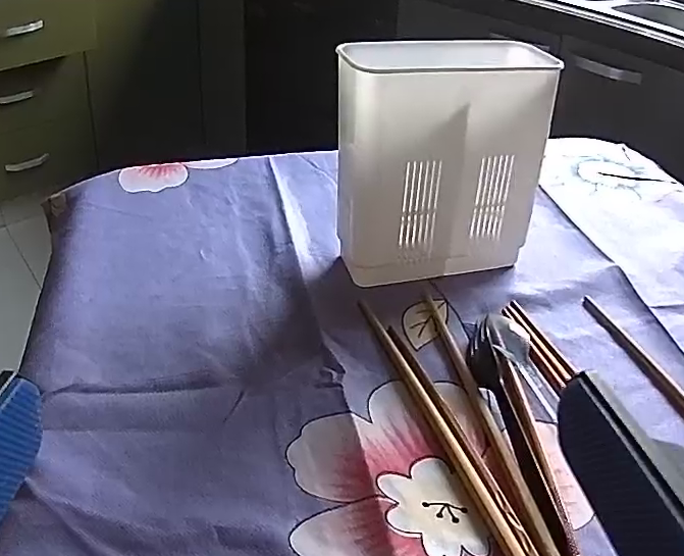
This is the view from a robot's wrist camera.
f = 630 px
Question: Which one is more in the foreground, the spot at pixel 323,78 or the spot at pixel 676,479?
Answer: The spot at pixel 676,479

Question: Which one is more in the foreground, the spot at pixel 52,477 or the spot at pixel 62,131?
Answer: The spot at pixel 52,477

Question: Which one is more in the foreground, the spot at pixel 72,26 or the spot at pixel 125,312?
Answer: The spot at pixel 125,312

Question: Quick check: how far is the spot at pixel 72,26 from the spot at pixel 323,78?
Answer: 0.73 m

